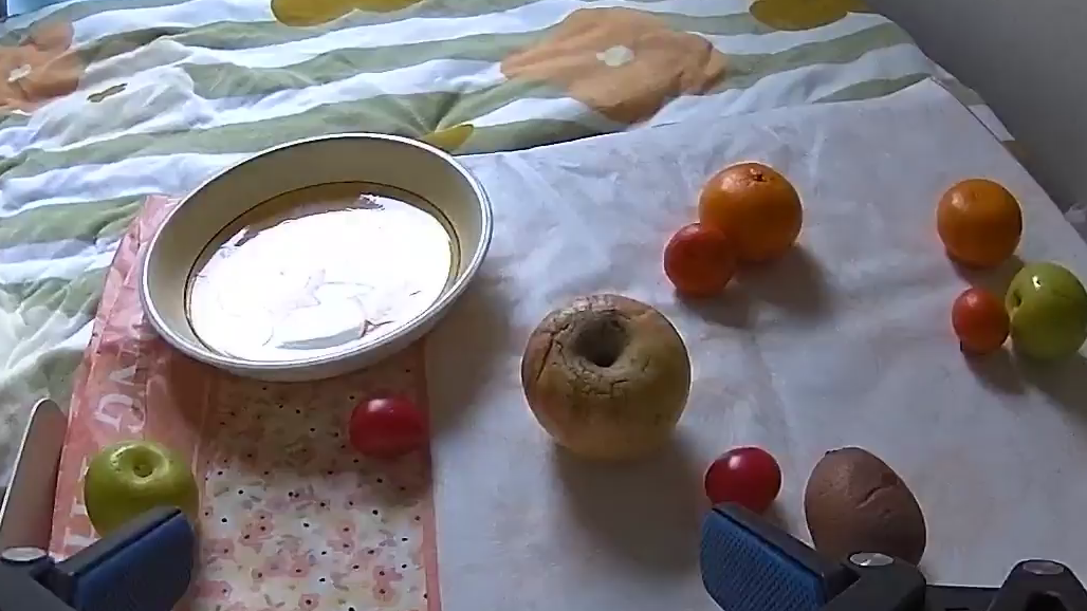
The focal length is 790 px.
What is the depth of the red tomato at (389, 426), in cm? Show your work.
Physical size ≈ 3.6 cm
Edges: (348, 426), (426, 426)
Apparent size = 426 - 348 = 78 px
Distance from the camera = focal length · physical size / apparent size = 790 · 3.6 / 78 = 36.5 cm
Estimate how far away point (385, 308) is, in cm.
42.5
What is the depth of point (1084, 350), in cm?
35.3
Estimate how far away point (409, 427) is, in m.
0.356
